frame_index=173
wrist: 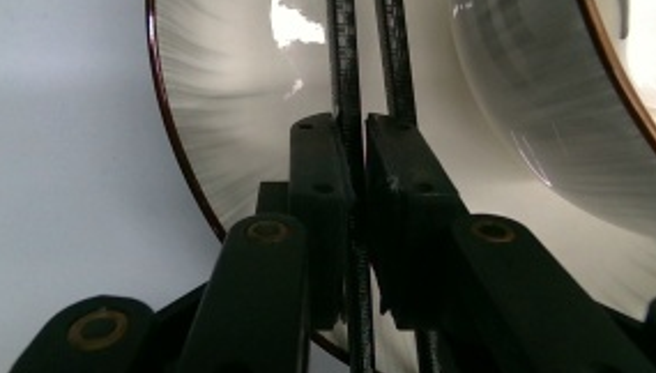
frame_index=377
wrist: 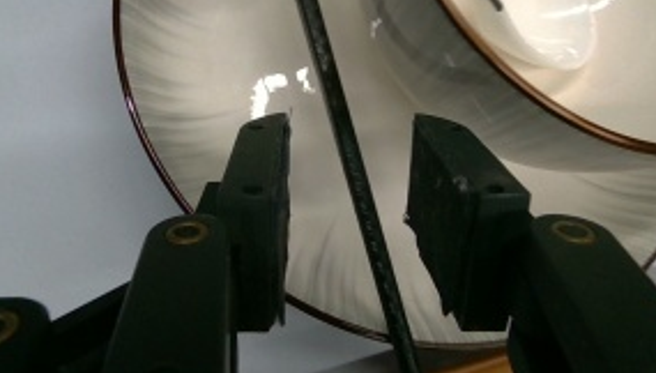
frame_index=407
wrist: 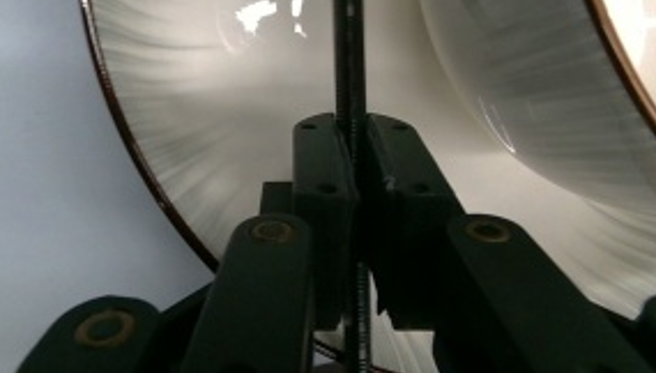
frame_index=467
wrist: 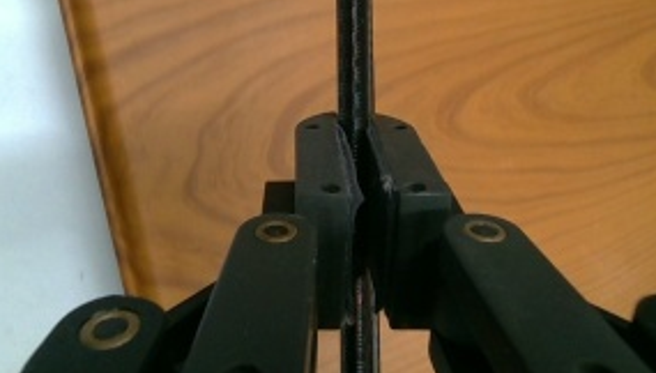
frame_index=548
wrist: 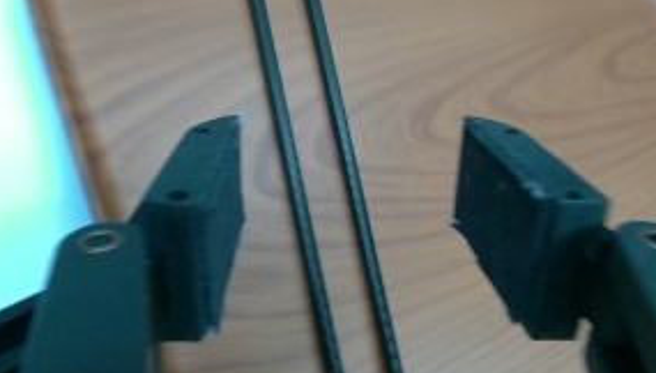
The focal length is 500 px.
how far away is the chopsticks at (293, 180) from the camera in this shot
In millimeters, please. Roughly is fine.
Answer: 179
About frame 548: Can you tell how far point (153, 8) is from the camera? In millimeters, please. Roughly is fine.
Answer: 188
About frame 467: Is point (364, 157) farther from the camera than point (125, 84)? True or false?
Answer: false
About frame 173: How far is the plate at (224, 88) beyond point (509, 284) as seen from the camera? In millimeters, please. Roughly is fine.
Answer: 56
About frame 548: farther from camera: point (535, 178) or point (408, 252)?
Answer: point (408, 252)
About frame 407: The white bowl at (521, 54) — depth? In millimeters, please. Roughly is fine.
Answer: 80
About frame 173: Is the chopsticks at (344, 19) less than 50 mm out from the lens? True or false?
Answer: false
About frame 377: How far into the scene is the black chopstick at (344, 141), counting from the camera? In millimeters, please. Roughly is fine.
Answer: 123
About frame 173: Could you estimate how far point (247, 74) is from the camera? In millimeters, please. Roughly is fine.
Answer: 123
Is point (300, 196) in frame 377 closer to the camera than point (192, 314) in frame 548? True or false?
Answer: false
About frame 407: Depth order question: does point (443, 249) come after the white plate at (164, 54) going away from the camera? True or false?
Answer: false
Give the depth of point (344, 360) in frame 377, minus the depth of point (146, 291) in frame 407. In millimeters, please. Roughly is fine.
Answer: 37
